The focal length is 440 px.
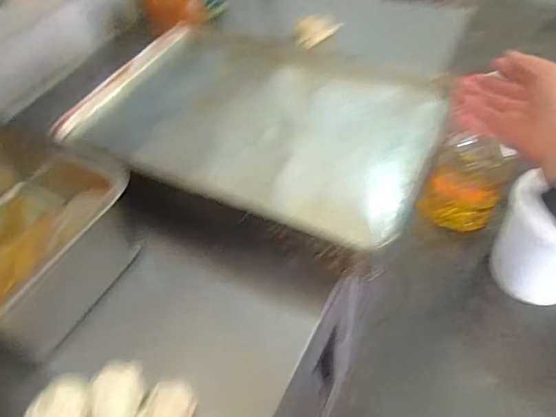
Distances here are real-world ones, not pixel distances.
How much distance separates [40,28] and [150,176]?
56.1cm

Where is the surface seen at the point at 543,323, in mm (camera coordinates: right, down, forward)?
(803, 346, 1339)

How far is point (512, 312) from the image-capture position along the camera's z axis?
140.1 cm

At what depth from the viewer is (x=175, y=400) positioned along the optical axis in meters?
0.513

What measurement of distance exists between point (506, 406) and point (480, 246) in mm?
511

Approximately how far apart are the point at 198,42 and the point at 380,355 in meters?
0.966

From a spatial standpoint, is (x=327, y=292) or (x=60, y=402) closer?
(x=60, y=402)

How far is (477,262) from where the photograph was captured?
1.466m

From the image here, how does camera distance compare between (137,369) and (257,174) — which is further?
(257,174)

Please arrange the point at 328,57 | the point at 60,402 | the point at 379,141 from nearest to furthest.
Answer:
the point at 60,402, the point at 379,141, the point at 328,57

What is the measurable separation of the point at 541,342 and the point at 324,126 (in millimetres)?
1045

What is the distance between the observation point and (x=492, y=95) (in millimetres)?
450

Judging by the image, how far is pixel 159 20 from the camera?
113.5cm

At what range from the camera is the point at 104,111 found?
80.2 cm

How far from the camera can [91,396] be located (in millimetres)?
527

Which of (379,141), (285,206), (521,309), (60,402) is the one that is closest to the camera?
(60,402)

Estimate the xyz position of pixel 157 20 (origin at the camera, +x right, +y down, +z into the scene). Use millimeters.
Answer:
(-309, -481, 1133)

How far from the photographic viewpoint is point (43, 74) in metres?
1.002

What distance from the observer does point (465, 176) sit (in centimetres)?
147.0

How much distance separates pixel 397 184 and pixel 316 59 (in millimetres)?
416

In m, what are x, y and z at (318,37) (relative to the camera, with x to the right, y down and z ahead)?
(0.091, -0.381, 0.988)

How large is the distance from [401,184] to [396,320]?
76.2 centimetres

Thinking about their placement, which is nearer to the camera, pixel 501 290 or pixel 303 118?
pixel 303 118
